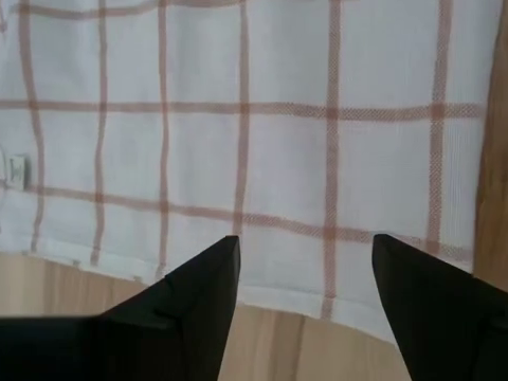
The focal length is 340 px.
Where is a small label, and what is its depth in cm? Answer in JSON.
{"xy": [16, 179], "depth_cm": 27.4}
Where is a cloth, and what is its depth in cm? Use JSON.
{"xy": [268, 121], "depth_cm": 20.3}
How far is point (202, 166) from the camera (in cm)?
21.9
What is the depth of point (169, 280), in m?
0.072
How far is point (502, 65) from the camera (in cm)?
16.5
